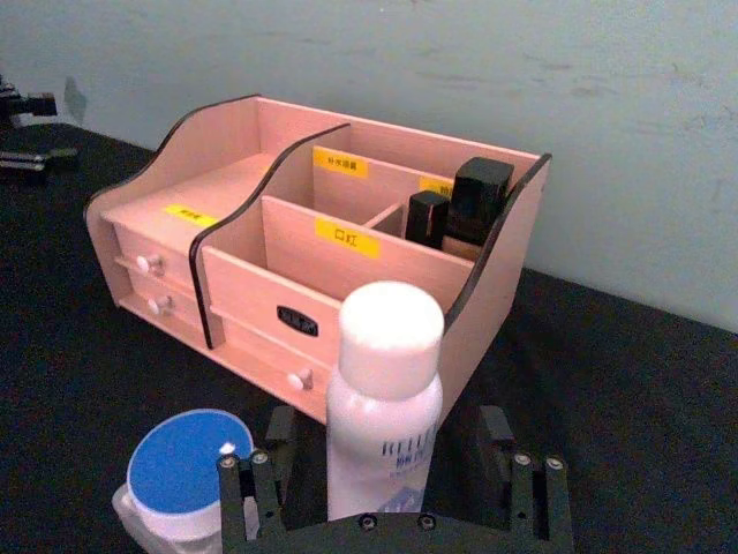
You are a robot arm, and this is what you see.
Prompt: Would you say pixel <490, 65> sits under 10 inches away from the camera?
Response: nope

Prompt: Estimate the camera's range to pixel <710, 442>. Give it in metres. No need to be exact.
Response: 0.28

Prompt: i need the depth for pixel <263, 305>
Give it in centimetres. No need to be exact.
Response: 28

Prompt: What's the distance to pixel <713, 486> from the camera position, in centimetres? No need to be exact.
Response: 26

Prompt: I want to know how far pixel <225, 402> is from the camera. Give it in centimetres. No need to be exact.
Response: 30

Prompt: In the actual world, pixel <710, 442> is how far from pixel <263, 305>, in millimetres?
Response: 294

